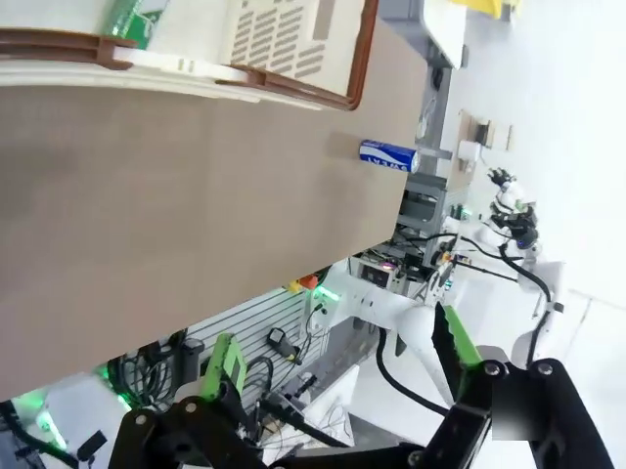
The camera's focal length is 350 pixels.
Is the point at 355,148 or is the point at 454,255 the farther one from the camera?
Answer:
the point at 454,255
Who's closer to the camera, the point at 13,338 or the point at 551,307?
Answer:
the point at 13,338
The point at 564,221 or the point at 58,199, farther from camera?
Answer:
the point at 564,221
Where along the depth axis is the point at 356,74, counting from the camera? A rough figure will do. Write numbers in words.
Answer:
thirty centimetres
